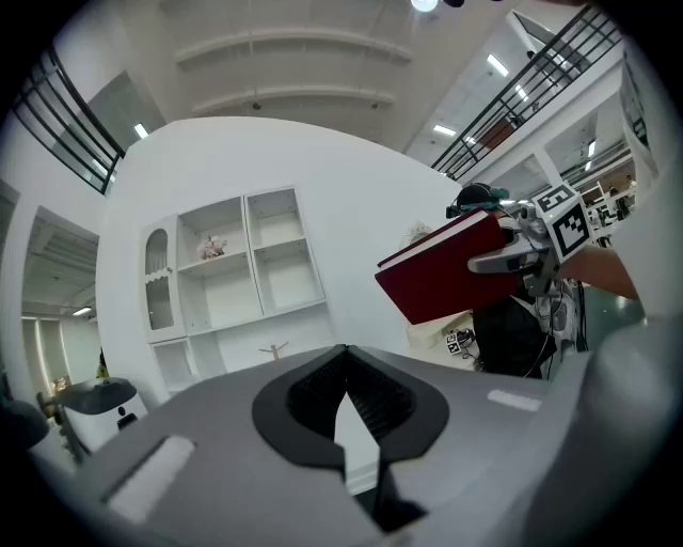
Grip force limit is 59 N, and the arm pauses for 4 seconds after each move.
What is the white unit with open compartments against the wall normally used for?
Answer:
It is used for storing and displaying things.
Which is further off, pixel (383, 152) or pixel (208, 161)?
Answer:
Pixel (383, 152).
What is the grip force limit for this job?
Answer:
59 N
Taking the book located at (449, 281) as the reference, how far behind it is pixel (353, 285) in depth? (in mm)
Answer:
~778 mm.
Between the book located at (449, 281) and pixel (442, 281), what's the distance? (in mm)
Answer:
~12 mm.
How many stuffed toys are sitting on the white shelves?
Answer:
One
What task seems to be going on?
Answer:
Handling a book with grippers
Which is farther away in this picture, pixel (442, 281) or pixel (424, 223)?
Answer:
Pixel (424, 223).
